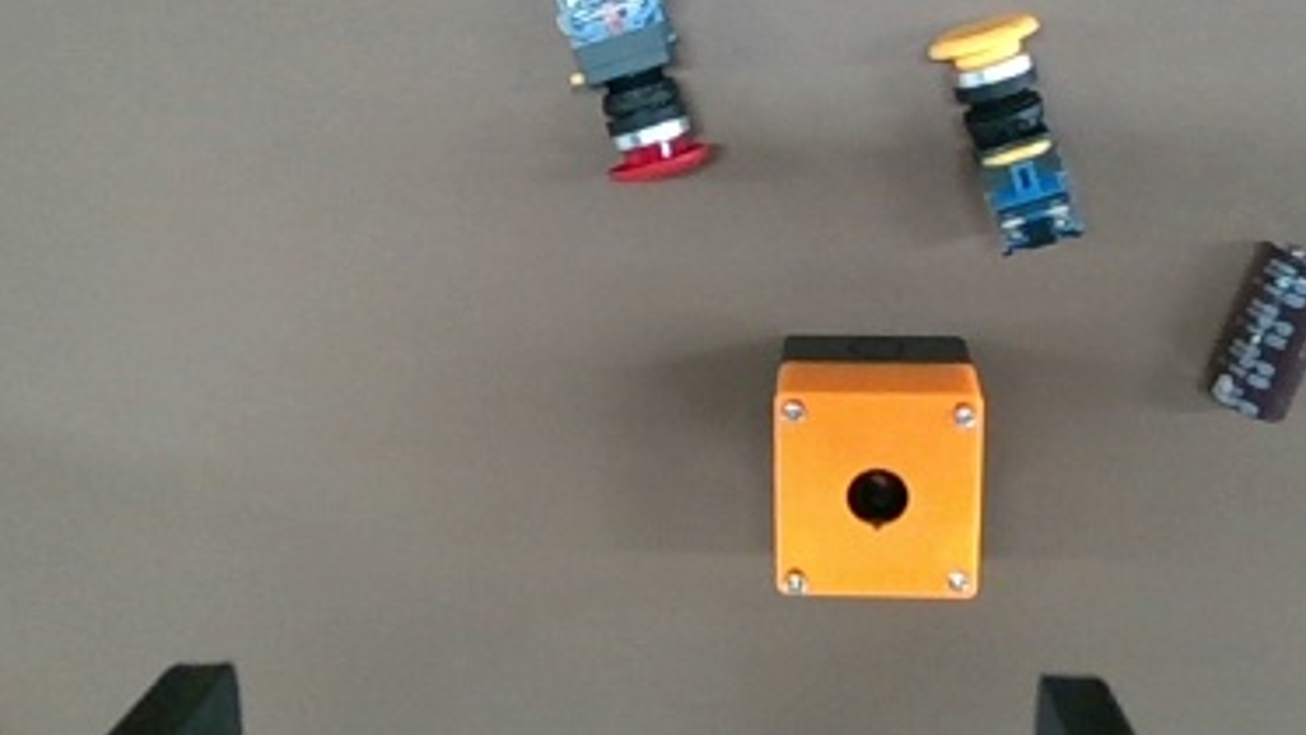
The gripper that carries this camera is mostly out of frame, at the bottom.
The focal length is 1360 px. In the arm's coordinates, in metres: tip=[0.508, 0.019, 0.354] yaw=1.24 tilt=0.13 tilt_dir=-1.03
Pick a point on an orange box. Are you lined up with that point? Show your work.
Orange box: at (884, 418)
Going straight down, the gripper lands at: (781, 169)
Error right in the picture ≈ 0.038 m
Error up in the picture ≈ -0.076 m
Picture right, in the arm's axes = (cos(yaw), sin(yaw)) = (cos(1.24), sin(1.24)) = (0.325, 0.946)
Picture up, in the arm's axes = (-sin(yaw), cos(yaw)) = (-0.946, 0.325)
Move = error right × picture right + error up × picture up = 0.038 × (0.325, 0.946) + (-0.076) × (-0.946, 0.325) = (0.084, 0.011) m
Target = tip + move = (0.508, 0.019) + (0.084, 0.011) = (0.592, 0.030) m
Length of the move = √(0.084² + 0.011²) = 0.085 m
Lined up (within 0.02 m)? 0.085 ≥ 0.02, so no
